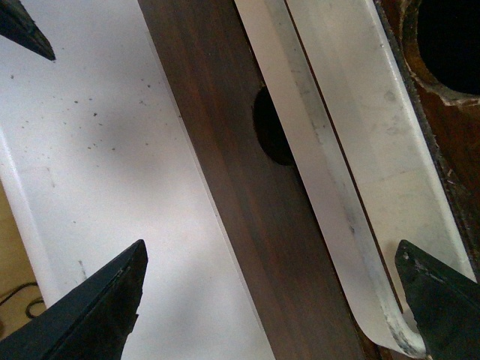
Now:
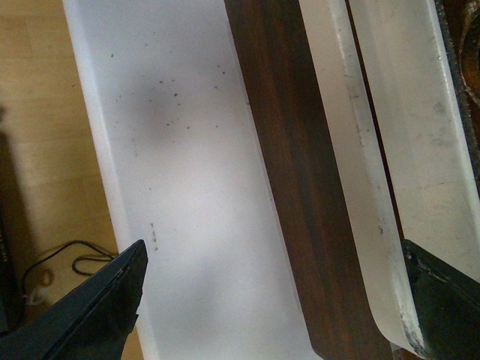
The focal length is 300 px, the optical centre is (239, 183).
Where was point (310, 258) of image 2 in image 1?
[261, 273]
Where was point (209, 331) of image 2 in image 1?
out of view
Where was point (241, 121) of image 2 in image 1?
[173, 136]
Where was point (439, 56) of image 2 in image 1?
moved
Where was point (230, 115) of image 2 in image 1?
[160, 130]
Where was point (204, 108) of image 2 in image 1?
[130, 126]
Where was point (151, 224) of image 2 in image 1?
[80, 262]
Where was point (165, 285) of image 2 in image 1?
hidden
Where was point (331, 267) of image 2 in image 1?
[281, 281]
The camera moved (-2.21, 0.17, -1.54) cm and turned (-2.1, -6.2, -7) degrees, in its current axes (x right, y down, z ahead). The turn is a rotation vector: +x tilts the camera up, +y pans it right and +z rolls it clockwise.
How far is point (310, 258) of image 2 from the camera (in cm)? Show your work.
Match in image 1: (261, 273)
Lens distortion: small
With the camera's turn undone = (261, 273) rotated by (2.1, 6.2, 7) degrees = (283, 266)
Disparity in x = 283 - 310 = -27 px
Pixels from centre = 283 - 239 = 44 px
Depth = (focal length * move right - pixels from centre * move ahead) / disparity = (300 * (-2.21) - 44 * (-1.54)) / (-27) = (-663 - (-67.76)) / (-27) = -595.24 / (-27) = 22.0 cm
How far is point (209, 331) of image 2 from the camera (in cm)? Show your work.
Match in image 1: out of view, so can't triangulate
Estimated depth ≈ 22.7 cm
